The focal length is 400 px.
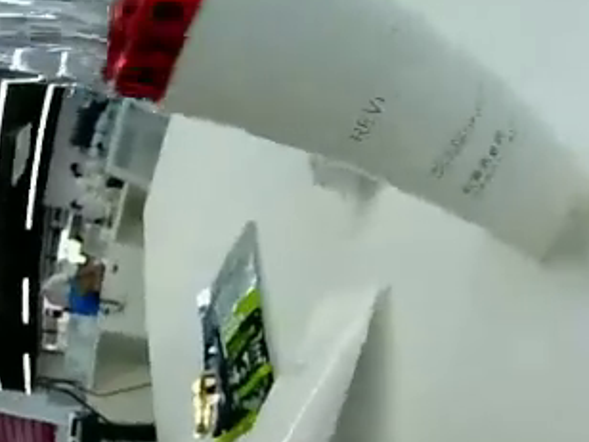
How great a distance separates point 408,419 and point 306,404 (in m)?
0.044

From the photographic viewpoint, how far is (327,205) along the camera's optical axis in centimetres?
24.2

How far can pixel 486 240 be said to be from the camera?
0.457 ft

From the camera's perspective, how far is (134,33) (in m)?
0.054

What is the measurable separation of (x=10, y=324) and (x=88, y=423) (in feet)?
15.944

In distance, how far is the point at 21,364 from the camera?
158.57 inches

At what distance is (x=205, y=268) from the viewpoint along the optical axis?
43.4 centimetres

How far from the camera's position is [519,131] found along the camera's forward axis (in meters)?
0.084

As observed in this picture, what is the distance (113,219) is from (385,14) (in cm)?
281.1

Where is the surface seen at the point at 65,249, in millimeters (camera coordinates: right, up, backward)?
(-2903, -238, -4609)

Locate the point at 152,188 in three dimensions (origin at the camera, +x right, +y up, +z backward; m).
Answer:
(-0.365, 0.097, -1.017)

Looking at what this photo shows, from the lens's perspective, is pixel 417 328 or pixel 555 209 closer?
pixel 555 209

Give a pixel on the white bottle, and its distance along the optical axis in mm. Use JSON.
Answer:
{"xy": [349, 75], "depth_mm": 66}

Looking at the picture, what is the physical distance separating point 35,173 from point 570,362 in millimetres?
5613

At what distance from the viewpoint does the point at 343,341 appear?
0.585 ft

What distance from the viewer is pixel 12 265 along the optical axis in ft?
13.933

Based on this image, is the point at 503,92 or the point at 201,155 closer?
the point at 503,92

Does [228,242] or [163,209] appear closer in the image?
[228,242]
